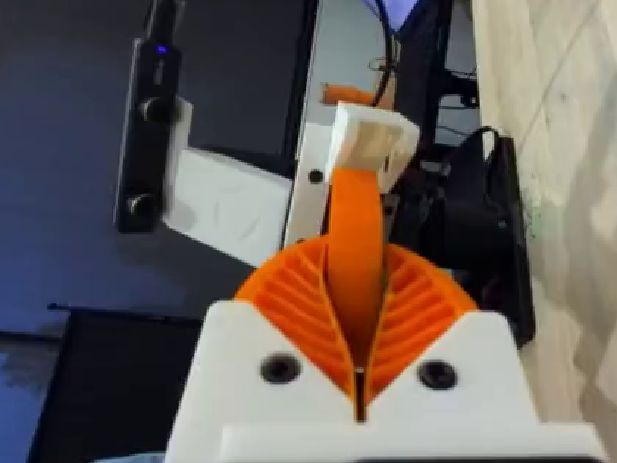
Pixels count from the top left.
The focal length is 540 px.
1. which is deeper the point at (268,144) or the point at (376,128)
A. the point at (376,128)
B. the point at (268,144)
B. the point at (268,144)
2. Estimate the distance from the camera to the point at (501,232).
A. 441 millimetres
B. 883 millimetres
A. 441 millimetres
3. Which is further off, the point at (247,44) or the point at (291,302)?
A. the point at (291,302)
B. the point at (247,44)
B. the point at (247,44)
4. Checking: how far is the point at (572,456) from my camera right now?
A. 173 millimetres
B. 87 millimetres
B. 87 millimetres
